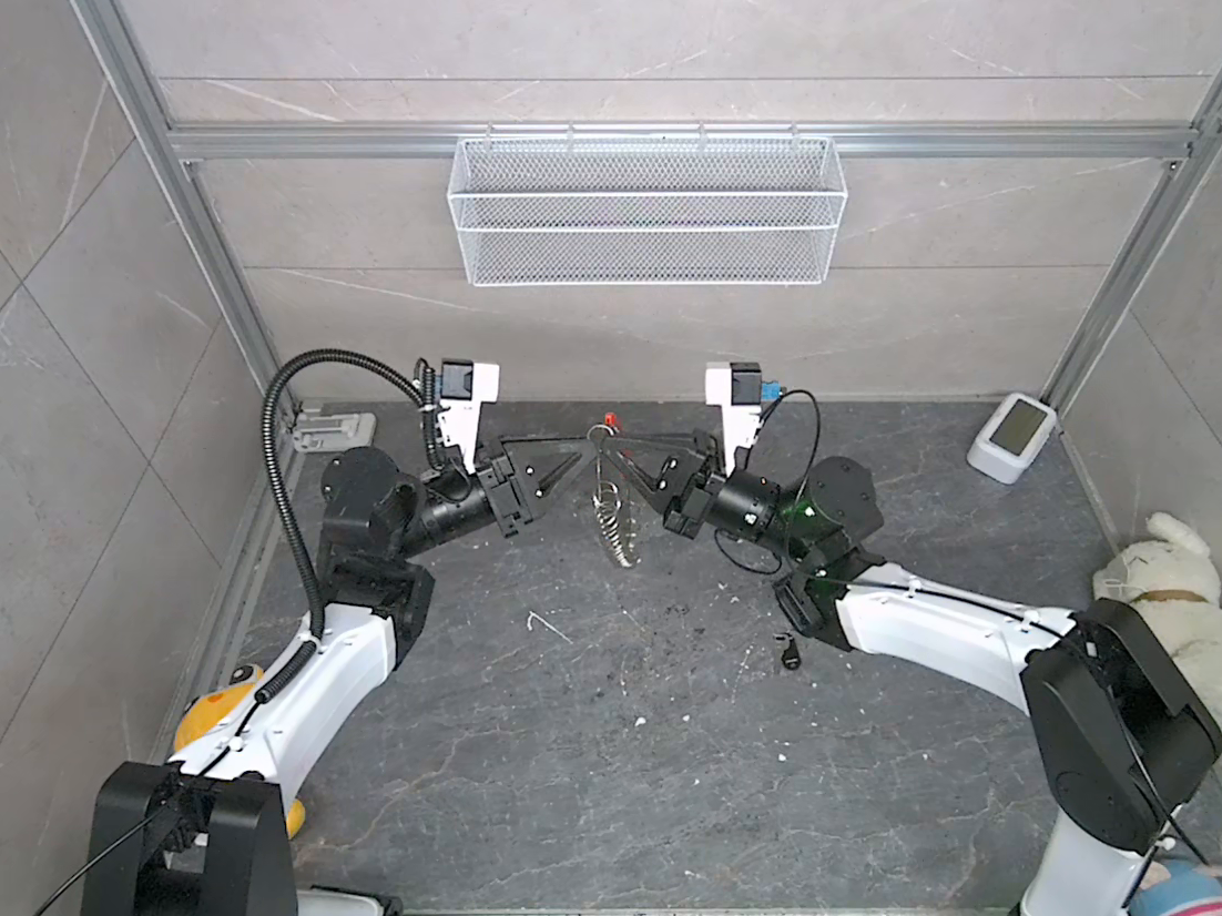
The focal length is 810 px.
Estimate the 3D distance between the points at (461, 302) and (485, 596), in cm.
41.6
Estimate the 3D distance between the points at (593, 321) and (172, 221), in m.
0.542
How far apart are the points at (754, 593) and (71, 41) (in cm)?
95.7
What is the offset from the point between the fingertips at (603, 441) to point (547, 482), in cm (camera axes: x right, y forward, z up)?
-5.1, 1.9, -3.6
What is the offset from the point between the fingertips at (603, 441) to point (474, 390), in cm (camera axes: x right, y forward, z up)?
-10.4, -4.2, 4.0
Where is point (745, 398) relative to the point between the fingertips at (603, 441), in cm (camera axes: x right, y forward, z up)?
11.8, -3.1, 3.4
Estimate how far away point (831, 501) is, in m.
0.625
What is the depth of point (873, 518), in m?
0.632
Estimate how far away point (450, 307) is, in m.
1.139
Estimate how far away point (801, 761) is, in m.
0.887
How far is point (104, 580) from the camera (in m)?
0.853
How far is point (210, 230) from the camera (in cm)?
101.1
